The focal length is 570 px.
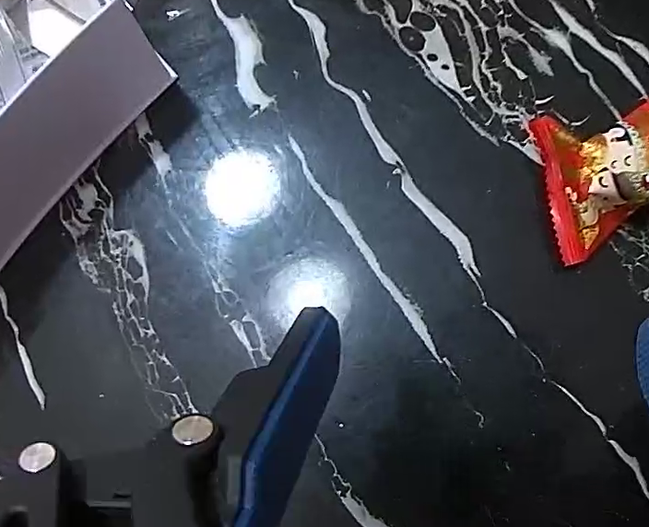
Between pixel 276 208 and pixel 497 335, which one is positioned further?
pixel 276 208

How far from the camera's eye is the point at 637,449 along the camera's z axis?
0.17 m

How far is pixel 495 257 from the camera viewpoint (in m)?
0.20

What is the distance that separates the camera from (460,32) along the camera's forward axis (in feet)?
0.72

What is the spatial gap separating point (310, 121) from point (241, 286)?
7.0 cm

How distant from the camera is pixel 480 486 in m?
0.18

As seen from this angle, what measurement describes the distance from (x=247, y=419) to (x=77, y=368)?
152 mm

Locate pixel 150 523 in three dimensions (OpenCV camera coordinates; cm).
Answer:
(-2.6, 3.6, 7.0)

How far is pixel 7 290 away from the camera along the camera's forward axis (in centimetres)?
22.6

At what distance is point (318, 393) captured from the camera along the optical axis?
4.45 inches

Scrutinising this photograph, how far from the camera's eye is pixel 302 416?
0.339 feet

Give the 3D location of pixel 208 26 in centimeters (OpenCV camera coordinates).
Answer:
(-5.7, -10.3, 23.8)

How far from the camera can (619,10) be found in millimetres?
212

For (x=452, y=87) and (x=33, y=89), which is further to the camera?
(x=452, y=87)

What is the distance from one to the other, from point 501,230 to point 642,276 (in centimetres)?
5.7

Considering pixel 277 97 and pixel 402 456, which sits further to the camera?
pixel 277 97

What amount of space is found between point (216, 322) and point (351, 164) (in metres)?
0.08

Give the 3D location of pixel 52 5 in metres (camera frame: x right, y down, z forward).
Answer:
(-0.153, -0.123, 0.253)

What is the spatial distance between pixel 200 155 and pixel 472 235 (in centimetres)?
11.2

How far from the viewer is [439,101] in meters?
0.21

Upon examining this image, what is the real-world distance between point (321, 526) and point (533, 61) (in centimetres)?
20.1
